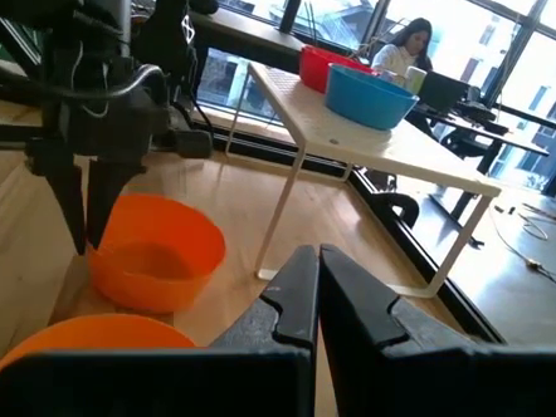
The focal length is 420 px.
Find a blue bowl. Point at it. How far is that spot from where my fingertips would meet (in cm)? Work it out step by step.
Where the fingertips would meet: at (322, 265), depth ≈ 10.9 cm
Blue bowl: at (365, 98), depth ≈ 46.9 cm
Ahead = object depth - fingertip depth = 46.9 - 10.9 = 36.0 cm
Right of the fingertips ≈ 8.4 cm
Down from the fingertips ≈ -12.7 cm
Total distance = √(ahead² + right² + down²) = √(36.0² + 8.4² + (-12.7)²) = 39.1 cm
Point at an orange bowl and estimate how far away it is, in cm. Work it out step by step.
Pixel: (157, 258)
Edges: (122, 306), (185, 204)
Span in the image = √((185 - 122)² + (306 - 204)²) = 120 px
Actual span ≈ 10.9 cm
Depth = focal length · actual span / span in the image = 420 · 10.9 / 120 = 38.1 cm
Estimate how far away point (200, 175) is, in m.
0.58
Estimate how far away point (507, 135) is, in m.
2.79
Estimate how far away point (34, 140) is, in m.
0.27
